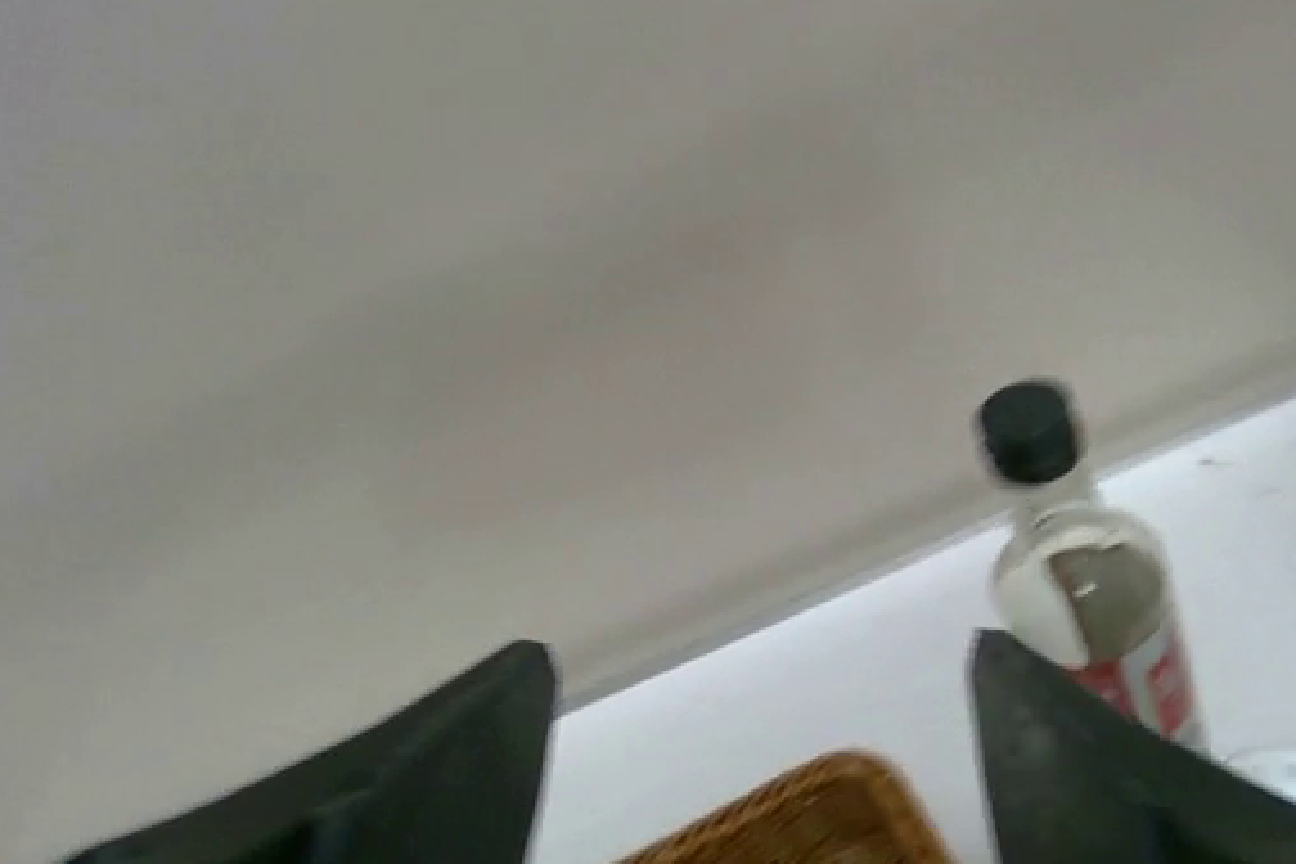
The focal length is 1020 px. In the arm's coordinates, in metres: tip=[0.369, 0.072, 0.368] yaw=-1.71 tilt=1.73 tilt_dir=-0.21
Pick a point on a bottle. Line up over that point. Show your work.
Bottle: pixel (1083, 585)
Where the gripper would land: below the picture
Gap right in the picture ~ 0.043 m
Gap up in the picture ~ 0.159 m
Picture right, in the arm's axes = (cos(yaw), sin(yaw)) = (cos(-1.71), sin(-1.71)) = (-0.139, -0.990)
Picture up, in the arm's axes = (-sin(yaw), cos(yaw)) = (0.990, -0.139)
Move = gap right * picture right + gap up * picture up = 0.043 * (-0.139, -0.990) + 0.159 * (0.990, -0.139) = (0.151, -0.065) m
Target = tip + move = (0.369, 0.072) + (0.151, -0.065) = (0.520, 0.007) m
Length of the move = sqrt(0.151**2 + (-0.065)**2) = 0.164 m
Lined up before the move (within 0.02 m)? 0.164 >= 0.02, so no
